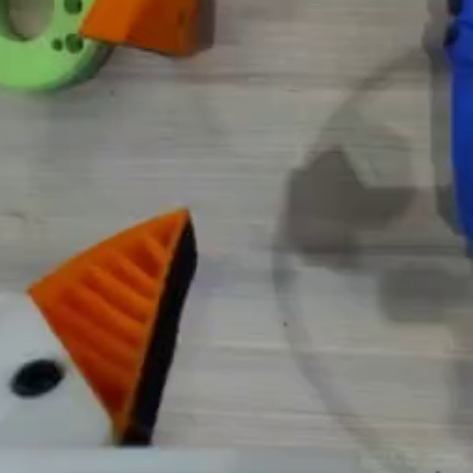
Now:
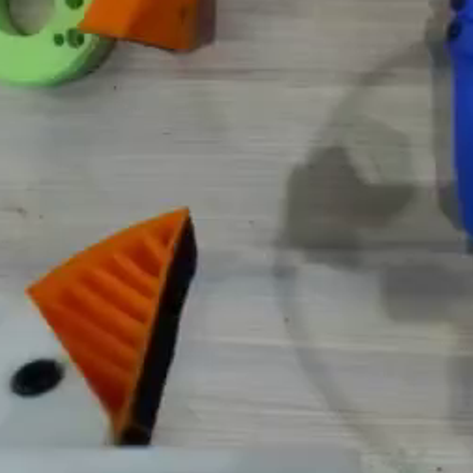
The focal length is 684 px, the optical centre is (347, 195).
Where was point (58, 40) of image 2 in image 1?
[57, 45]
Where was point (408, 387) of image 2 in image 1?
[407, 391]
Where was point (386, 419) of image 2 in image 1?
[384, 423]
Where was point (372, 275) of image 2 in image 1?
[372, 278]
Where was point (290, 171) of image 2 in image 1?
[289, 174]
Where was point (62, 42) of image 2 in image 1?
[61, 47]
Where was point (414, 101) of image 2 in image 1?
[412, 105]
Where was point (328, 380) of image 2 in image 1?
[326, 384]
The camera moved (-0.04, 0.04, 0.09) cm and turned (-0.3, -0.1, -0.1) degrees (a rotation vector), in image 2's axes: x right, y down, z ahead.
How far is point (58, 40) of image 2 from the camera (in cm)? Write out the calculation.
In image 1: (57, 45)
Lens distortion: small
With the camera's turn undone = (57, 45) rotated by (0.3, 0.1, 0.1) degrees = (58, 41)
Shift in y = 41 - 40 = 1 px, too small to triangulate
Depth by eye ~ 35.1 cm
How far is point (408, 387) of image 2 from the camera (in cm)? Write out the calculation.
In image 1: (407, 391)
Lens distortion: small
With the camera's turn undone = (407, 391) rotated by (0.3, 0.1, 0.1) degrees = (408, 387)
Shift in x = 408 - 408 = 0 px, too small to triangulate
Depth by eye ~ 37.9 cm
